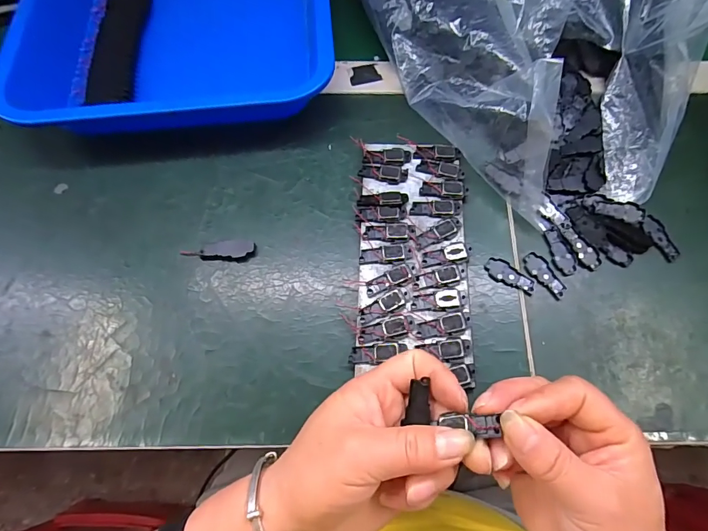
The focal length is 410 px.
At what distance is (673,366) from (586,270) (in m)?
0.085

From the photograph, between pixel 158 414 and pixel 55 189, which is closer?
pixel 158 414

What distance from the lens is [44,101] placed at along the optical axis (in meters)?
0.366

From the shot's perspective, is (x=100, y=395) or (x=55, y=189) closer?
(x=100, y=395)

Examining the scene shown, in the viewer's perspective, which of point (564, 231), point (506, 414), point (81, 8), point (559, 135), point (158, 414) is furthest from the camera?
point (81, 8)

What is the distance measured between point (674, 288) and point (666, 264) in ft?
0.064

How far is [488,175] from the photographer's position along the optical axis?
0.326 meters

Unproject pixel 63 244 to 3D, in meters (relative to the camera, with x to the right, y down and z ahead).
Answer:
(-0.219, -0.016, 0.334)

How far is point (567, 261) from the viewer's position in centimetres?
29.7

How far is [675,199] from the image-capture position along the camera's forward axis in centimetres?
31.4

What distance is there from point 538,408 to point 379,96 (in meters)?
0.302

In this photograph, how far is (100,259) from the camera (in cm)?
32.3

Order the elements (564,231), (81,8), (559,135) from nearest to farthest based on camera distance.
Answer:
(564,231)
(559,135)
(81,8)

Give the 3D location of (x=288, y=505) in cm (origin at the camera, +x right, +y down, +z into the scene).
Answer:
(-3.0, 11.5, 20.0)

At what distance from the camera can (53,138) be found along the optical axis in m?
0.383

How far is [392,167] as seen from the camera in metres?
0.332

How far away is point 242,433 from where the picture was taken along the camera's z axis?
0.268m

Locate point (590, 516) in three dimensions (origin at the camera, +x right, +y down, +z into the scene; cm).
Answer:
(10.6, 11.2, 17.5)

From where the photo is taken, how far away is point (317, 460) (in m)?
0.200

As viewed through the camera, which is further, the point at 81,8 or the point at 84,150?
the point at 81,8

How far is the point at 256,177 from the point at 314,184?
0.159ft

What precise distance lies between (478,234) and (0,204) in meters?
0.379

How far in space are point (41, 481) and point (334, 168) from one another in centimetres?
112.6
